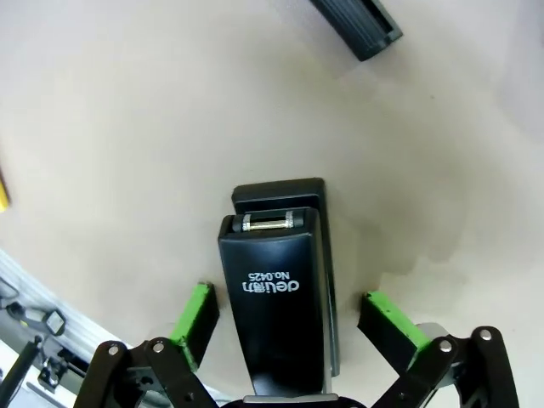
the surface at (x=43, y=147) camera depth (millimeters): 115
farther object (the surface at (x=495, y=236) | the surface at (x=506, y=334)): surface at (x=506, y=334)
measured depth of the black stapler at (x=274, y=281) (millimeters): 92
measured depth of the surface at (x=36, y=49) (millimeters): 90
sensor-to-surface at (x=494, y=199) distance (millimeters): 97
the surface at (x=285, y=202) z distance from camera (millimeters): 102
